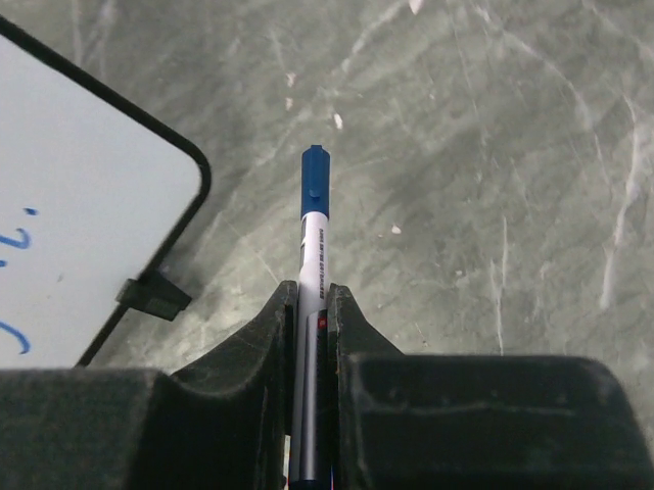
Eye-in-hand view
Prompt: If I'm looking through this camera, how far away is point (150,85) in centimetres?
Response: 27.8

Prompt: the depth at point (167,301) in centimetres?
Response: 22.8

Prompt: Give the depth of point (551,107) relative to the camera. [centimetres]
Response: 20.6

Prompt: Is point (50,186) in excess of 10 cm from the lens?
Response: Yep

